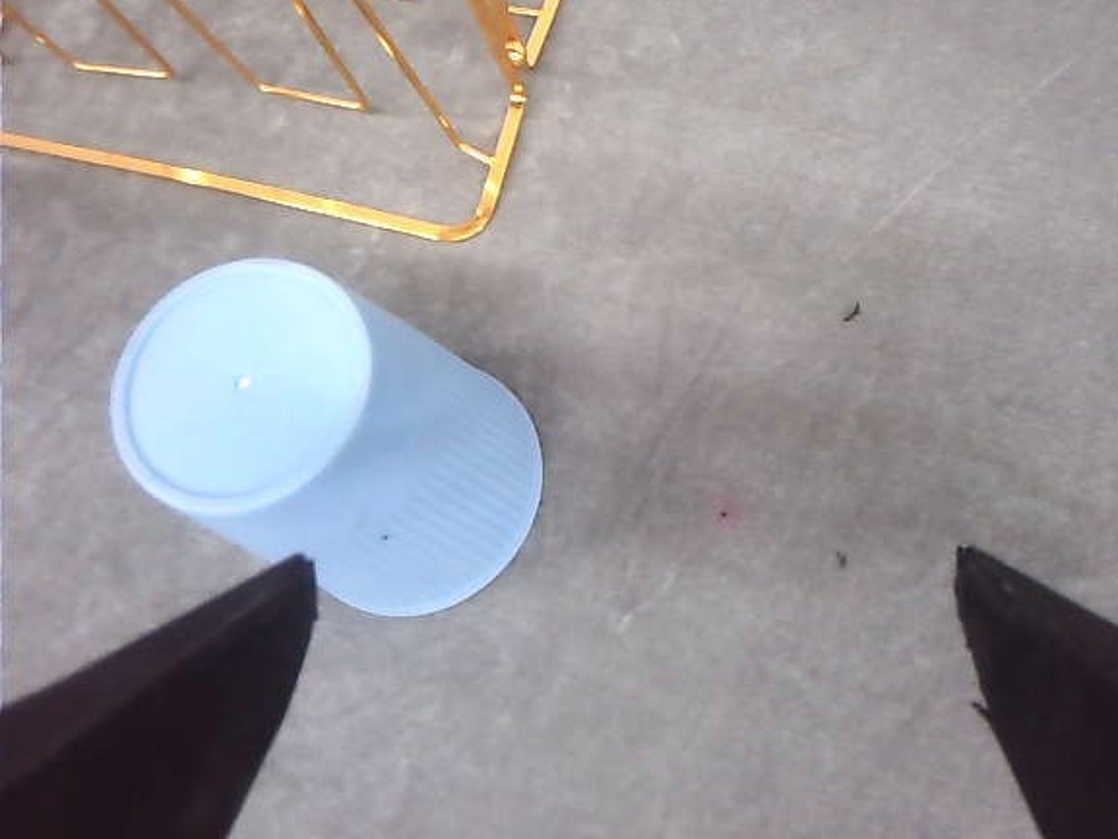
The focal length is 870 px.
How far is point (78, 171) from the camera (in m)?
0.337
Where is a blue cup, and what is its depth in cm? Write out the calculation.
Pixel: (285, 413)
Edges: (261, 555), (395, 317)
Apparent span = √((395 − 261)² + (555 − 317)²) = 273 px
Real span ≈ 6.0 cm
Depth = focal length × real span ÷ apparent span = 870 × 6.0 ÷ 273 = 19.1 cm
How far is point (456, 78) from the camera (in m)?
0.335
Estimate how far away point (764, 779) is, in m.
0.249
